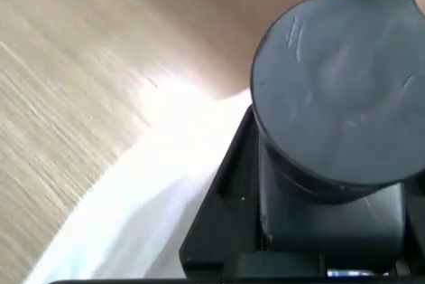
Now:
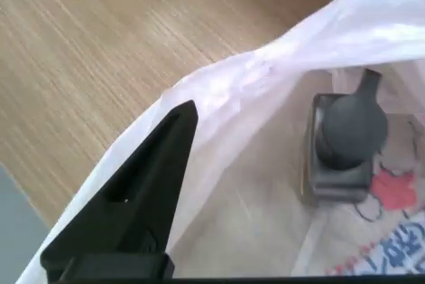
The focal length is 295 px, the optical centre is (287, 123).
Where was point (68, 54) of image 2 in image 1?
[3, 89]
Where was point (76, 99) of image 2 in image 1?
[15, 138]
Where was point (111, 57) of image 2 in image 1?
[57, 93]
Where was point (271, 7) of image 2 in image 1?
[222, 48]
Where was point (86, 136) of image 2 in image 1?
[28, 177]
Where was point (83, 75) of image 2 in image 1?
[23, 112]
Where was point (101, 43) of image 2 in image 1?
[44, 78]
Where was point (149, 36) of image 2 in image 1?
[99, 72]
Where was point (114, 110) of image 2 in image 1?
[62, 148]
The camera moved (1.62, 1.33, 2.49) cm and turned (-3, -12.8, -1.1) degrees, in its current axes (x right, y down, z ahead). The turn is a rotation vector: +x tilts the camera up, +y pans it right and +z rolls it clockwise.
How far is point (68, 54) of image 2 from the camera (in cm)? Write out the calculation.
Same point in image 1: (3, 89)
Lens distortion: small
Corrected for the turn = (3, 89) rotated by (3, 12.8, 1.1) degrees = (108, 76)
Parallax in x = 108 - 68 = 40 px
Pixels from centre = 108 - 287 = -179 px
Depth = (focal length * move right - pixels from centre * move ahead) / parallax = (295 * 1.62 - (-179) * 2.49) / 40 = (477.9 - (-445.71)) / 40 = 923.61 / 40 = 23.1 cm
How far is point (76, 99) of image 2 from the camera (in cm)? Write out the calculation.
Same point in image 1: (15, 138)
Lens distortion: small
Corrected for the turn = (15, 138) rotated by (3, 12.8, 1.1) degrees = (118, 118)
Parallax in x = 118 - 76 = 42 px
Pixels from centre = 118 - 287 = -169 px
Depth = (focal length * move right - pixels from centre * move ahead) / parallax = (295 * 1.62 - (-169) * 2.49) / 42 = (477.9 - (-420.81)) / 42 = 898.71 / 42 = 21.4 cm
